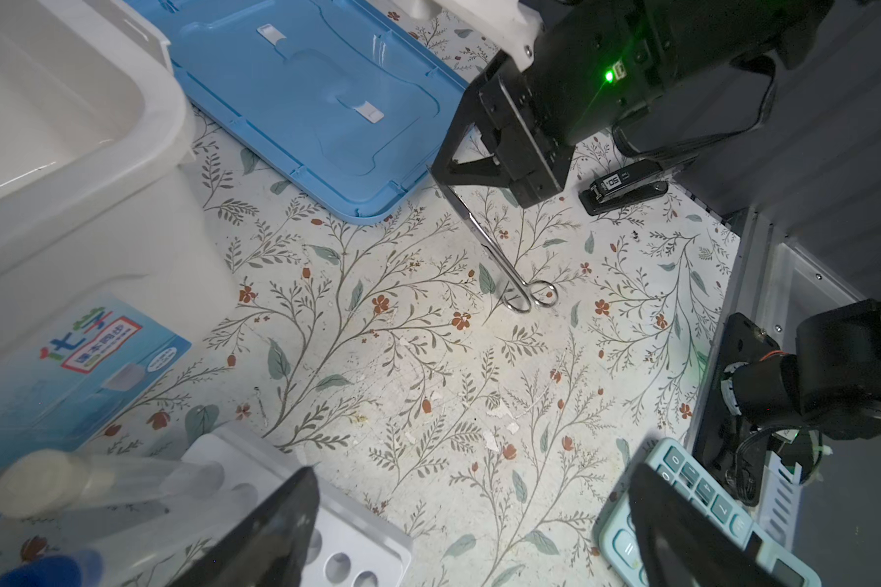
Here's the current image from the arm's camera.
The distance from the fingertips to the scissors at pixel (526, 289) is 0.256 m.
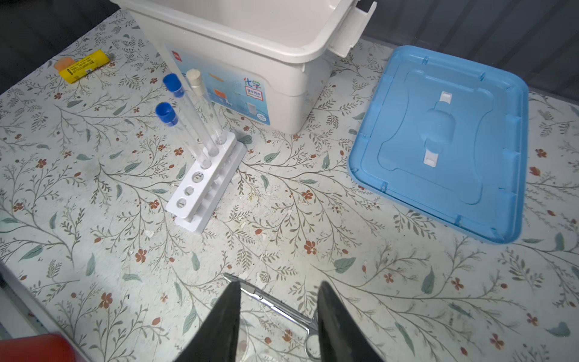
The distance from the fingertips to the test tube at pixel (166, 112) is 0.181 m.
